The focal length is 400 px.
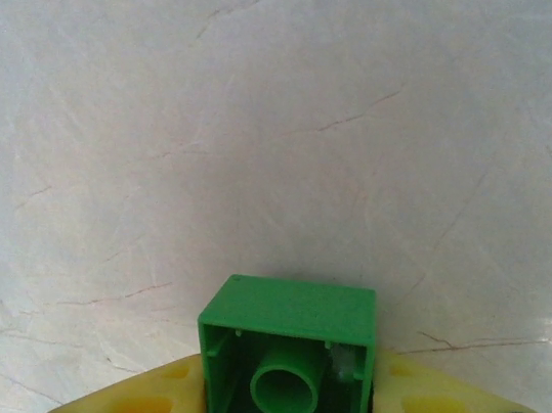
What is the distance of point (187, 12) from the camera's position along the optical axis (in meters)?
0.09

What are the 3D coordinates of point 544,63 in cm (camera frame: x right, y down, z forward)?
(4.5, -2.4, 6.8)

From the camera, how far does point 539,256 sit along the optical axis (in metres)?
0.07

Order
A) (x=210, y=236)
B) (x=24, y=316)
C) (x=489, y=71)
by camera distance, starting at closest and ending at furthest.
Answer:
1. (x=489, y=71)
2. (x=210, y=236)
3. (x=24, y=316)

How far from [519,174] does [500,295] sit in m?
0.03

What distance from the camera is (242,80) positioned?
0.280ft

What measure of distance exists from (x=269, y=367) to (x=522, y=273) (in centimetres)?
5.2

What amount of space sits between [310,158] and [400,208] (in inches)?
0.83

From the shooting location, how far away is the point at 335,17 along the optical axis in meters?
0.08

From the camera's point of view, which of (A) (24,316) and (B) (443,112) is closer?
(B) (443,112)

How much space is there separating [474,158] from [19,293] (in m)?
0.14

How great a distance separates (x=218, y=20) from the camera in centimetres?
8.4

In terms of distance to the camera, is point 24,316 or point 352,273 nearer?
point 352,273

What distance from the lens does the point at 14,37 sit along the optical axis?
101 millimetres

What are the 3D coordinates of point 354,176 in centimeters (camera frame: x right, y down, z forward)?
(1.6, -0.6, 8.3)

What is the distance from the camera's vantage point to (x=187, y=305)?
0.347ft

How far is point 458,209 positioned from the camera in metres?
0.08

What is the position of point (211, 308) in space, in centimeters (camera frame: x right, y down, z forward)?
(-1.2, 1.9, 7.5)

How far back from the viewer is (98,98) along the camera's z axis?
98 millimetres

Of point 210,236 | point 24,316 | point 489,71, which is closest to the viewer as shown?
point 489,71

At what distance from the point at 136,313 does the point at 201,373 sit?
0.142 ft

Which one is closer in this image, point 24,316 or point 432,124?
point 432,124
